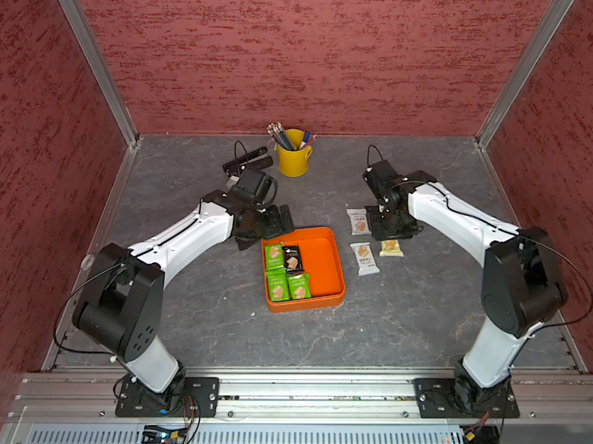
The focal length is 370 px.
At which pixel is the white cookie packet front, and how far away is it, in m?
(363, 255), 0.948 m
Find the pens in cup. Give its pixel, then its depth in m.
(277, 133), 1.018 m
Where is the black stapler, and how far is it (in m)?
(258, 159), 1.146 m
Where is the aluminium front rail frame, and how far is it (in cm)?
(568, 426), 77.4 cm
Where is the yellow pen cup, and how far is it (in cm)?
(292, 163), 110.6 cm
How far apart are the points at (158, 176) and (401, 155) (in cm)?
77.2
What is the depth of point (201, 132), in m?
1.267
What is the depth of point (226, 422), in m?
0.736
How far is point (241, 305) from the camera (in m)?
0.885
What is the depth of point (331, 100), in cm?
115.1
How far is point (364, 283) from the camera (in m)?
0.919
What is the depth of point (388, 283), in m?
0.922
